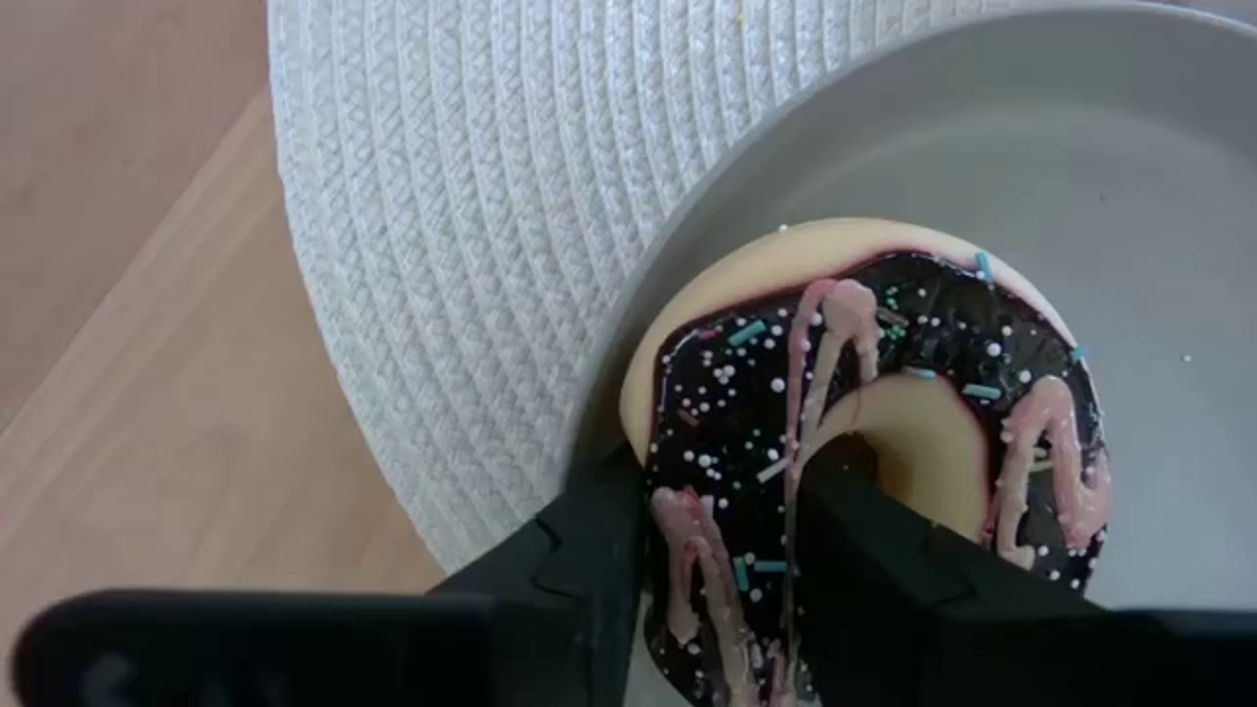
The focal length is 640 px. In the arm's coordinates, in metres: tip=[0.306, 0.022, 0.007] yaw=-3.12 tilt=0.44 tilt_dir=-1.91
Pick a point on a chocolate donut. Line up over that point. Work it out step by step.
Chocolate donut: at (865, 452)
Where the gripper would land: (693, 471)
Error right in the image ~ 0.025 m
Error up in the image ~ 0.003 m
Image right, in the arm's axes = (cos(yaw), sin(yaw)) = (cos(-3.12), sin(-3.12)) = (-1.000, -0.022)
Image up, in the arm's axes = (-sin(yaw), cos(yaw)) = (0.022, -1.000)
Move = error right * image right + error up * image up = 0.025 * (-1.000, -0.022) + 0.003 * (0.022, -1.000) = (-0.025, -0.004) m
Goal = tip + move = (0.306, 0.022) + (-0.025, -0.004) = (0.281, 0.018) m
Distance to move = sqrt((-0.025)**2 + (-0.004)**2) = 0.025 m
Lined up to begin with (within 0.02 m)? 0.025 >= 0.02, so no
